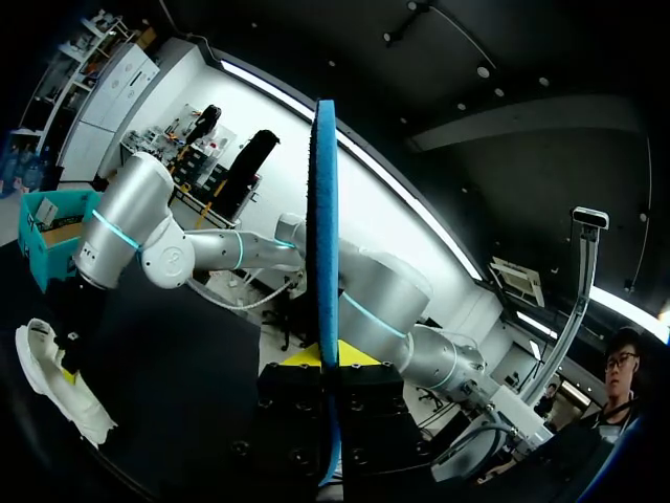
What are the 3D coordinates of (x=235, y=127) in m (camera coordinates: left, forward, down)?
(1.434, 2.604, -1.899)

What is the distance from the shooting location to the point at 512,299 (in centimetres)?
308.8

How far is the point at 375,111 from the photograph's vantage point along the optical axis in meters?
2.692

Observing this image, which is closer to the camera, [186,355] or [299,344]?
[186,355]

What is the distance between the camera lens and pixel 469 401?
36.1cm

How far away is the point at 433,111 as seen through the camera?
2110mm

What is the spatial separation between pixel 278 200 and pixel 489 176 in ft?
10.038

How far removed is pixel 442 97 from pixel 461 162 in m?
1.200

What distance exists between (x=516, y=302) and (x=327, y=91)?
480.7cm

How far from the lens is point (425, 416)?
2569mm

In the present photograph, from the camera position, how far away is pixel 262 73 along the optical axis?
211.3cm

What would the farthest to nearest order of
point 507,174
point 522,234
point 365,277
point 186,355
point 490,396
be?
point 522,234 → point 507,174 → point 186,355 → point 490,396 → point 365,277

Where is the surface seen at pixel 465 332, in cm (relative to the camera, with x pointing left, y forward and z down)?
(-290.6, 403.0, 165.9)

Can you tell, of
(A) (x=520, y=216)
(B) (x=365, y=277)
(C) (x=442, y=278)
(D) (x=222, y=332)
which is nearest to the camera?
(B) (x=365, y=277)

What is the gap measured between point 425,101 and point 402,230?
2127 millimetres

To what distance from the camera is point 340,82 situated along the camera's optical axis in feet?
8.082

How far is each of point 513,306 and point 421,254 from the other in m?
2.625

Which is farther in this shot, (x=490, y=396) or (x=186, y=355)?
(x=186, y=355)

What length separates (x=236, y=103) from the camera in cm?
251.2

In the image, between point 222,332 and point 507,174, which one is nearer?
point 222,332

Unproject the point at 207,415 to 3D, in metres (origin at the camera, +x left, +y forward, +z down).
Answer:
(0.312, 0.379, 0.395)

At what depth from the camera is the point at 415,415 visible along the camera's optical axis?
2.467m

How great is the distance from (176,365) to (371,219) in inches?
128.58
